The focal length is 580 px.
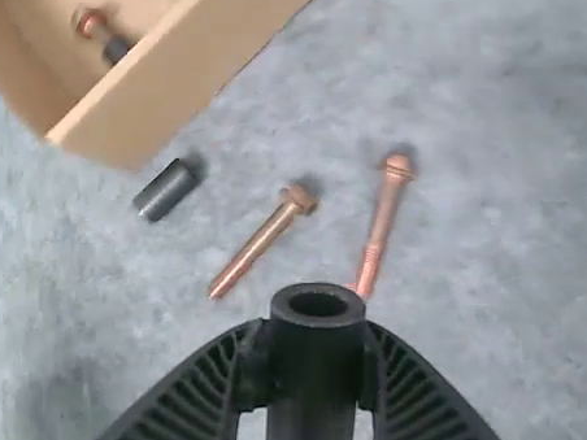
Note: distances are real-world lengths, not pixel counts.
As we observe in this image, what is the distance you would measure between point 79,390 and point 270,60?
212 mm

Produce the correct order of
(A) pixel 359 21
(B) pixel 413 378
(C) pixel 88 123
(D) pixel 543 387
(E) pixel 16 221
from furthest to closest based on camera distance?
(E) pixel 16 221 > (A) pixel 359 21 > (C) pixel 88 123 > (D) pixel 543 387 > (B) pixel 413 378

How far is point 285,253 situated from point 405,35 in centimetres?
13.1

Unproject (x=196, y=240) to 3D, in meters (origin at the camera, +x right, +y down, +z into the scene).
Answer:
(-0.053, 0.012, 0.328)

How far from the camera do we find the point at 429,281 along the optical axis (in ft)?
0.941

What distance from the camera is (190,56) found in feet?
0.966

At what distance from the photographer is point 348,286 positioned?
29.9cm

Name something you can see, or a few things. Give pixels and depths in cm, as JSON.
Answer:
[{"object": "loose sleeve", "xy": [166, 190], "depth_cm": 32.0}, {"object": "black sleeve", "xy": [313, 396], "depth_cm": 11.7}]

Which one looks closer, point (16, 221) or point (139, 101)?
point (139, 101)

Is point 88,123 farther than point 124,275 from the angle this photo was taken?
No

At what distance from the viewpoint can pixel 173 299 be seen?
328 millimetres

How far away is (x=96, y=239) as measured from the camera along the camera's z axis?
34.7cm

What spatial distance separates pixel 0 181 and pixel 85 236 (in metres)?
0.069

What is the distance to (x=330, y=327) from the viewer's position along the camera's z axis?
112 mm

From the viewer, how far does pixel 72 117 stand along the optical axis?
11.03 inches

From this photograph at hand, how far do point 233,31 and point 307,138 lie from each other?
0.210 feet

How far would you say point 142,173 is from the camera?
1.128ft

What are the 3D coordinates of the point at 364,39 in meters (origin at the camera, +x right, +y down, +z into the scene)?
(0.038, -0.096, 0.312)
